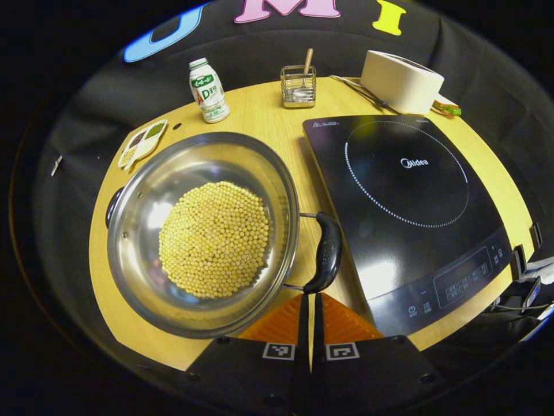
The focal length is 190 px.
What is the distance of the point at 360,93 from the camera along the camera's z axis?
1.237ft

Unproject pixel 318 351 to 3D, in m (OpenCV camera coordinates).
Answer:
(0.015, 0.076, 0.060)

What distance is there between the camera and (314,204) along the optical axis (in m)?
0.238

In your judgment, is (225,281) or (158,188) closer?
(225,281)

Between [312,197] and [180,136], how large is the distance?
378 mm

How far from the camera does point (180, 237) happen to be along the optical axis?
23.6 centimetres

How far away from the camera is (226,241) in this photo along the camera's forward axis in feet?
0.730

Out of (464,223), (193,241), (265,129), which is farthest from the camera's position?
(265,129)

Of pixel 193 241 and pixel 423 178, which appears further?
pixel 193 241

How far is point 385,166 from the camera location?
0.190 m

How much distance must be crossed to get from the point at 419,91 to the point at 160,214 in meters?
0.544

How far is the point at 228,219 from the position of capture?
0.235 meters

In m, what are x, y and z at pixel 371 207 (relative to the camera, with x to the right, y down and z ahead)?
(0.097, -0.001, 0.171)

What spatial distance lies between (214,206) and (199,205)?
1.02 inches

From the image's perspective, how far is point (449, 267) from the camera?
0.120 metres

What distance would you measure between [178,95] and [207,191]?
1.802 ft

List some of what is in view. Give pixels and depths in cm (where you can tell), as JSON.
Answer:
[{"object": "wooden table", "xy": [265, 115], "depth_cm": 36.8}, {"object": "steel pot", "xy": [133, 231]}, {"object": "spoon", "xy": [308, 61]}, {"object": "white toaster", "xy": [401, 81]}, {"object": "divided dish", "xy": [142, 141]}, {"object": "induction cooktop", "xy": [404, 196], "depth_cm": 16.9}]

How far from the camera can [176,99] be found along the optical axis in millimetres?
488
